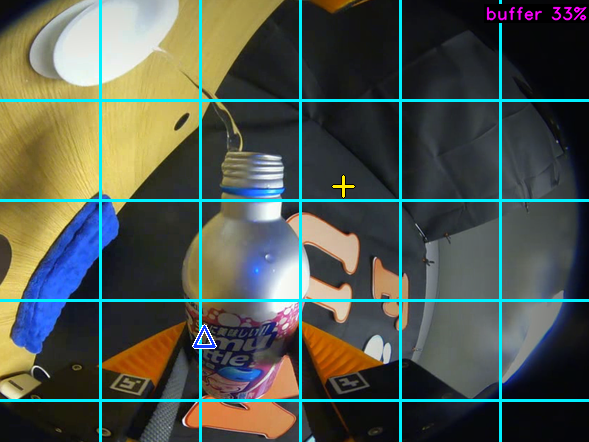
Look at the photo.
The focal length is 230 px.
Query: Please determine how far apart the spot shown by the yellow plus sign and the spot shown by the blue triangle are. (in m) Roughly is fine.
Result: Approx. 0.76 metres
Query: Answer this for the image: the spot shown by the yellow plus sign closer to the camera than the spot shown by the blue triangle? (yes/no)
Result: No
